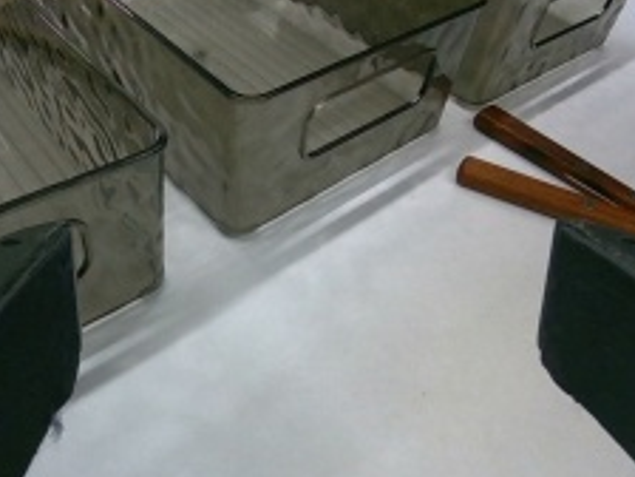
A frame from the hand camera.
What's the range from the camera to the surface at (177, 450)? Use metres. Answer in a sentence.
The depth of the surface at (177, 450) is 0.207 m.
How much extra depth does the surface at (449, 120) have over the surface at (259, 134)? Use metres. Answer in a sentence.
In this image, the surface at (449, 120) is behind the surface at (259, 134) by roughly 0.124 m.
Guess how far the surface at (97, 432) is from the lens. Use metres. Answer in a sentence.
In camera coordinates, the surface at (97, 432) has a depth of 0.207 m.
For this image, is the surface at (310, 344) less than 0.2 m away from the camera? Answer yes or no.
No
